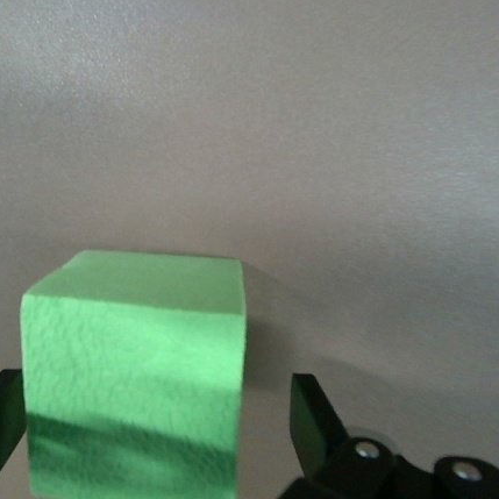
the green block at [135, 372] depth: 11.5 cm
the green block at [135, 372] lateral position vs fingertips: left 0.3 cm
